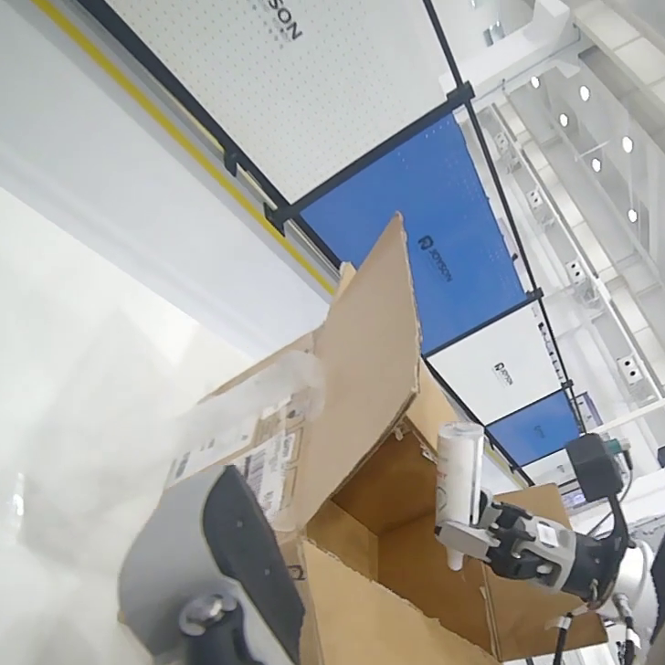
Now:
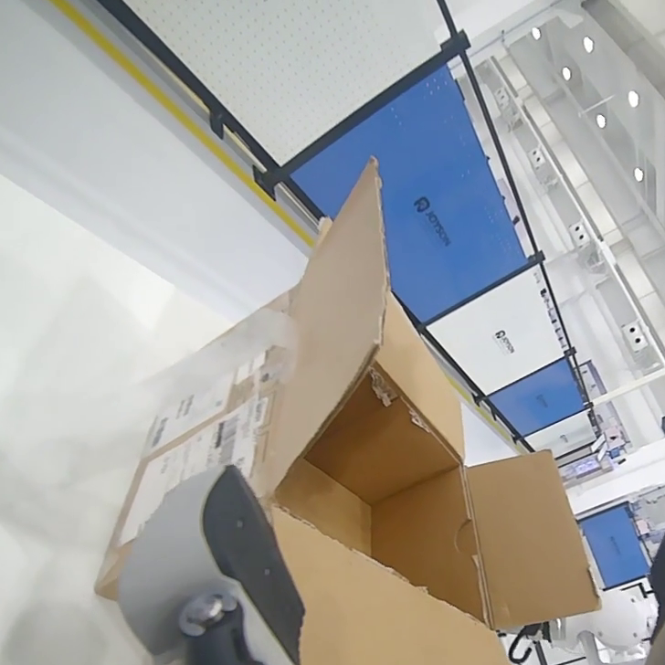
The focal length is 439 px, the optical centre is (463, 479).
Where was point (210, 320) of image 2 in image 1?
[230, 354]
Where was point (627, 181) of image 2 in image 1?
[621, 222]
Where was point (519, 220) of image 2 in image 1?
[518, 257]
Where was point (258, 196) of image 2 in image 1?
[269, 233]
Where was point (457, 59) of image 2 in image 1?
[461, 107]
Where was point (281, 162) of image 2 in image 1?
[292, 200]
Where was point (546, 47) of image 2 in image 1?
[545, 95]
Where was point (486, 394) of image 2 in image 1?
[485, 424]
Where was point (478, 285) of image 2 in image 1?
[478, 319]
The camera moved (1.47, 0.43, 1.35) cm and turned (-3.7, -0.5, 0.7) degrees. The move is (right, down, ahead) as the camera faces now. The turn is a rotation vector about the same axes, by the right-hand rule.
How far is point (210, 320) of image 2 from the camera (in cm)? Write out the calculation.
Match in image 1: (230, 354)
Lens distortion: too large to triangulate
Estimated depth ≈ 48.7 cm
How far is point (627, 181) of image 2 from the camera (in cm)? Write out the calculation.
Match in image 1: (621, 222)
Lens distortion: too large to triangulate
Estimated depth ≈ 616.1 cm
